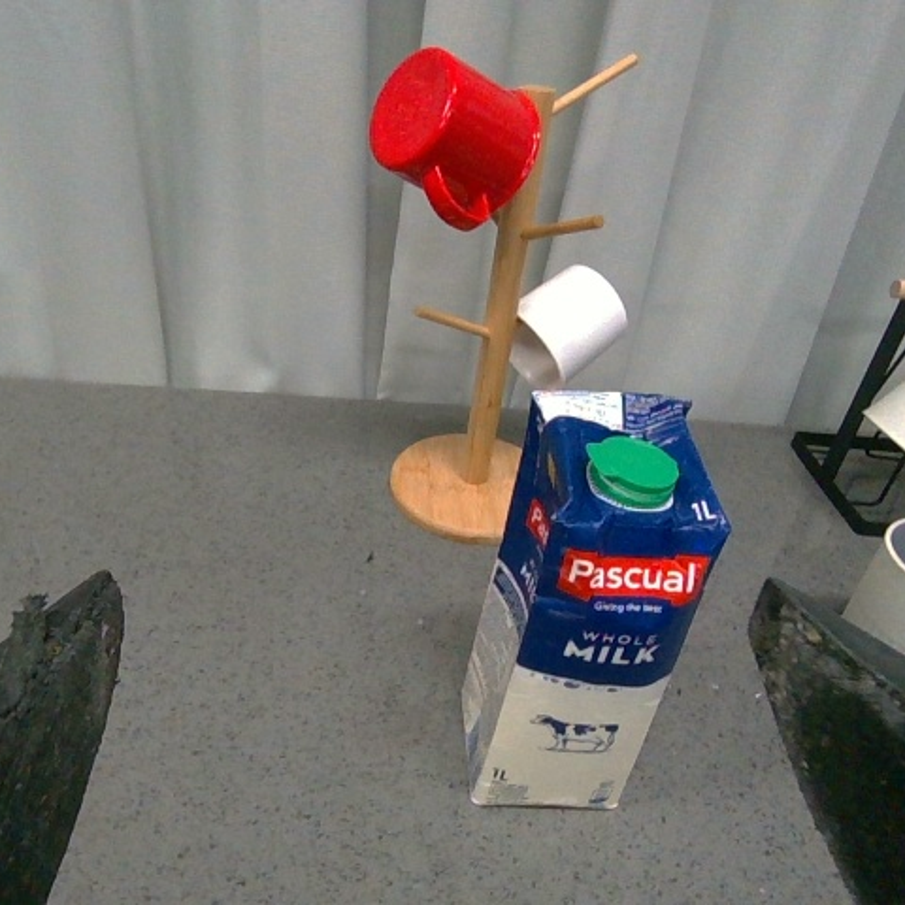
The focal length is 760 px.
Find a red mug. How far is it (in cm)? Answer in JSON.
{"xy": [453, 115], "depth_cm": 38.3}
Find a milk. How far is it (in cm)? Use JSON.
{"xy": [598, 623], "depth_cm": 28.3}
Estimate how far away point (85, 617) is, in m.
0.09
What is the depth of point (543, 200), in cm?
60.0
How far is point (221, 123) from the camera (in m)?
0.59
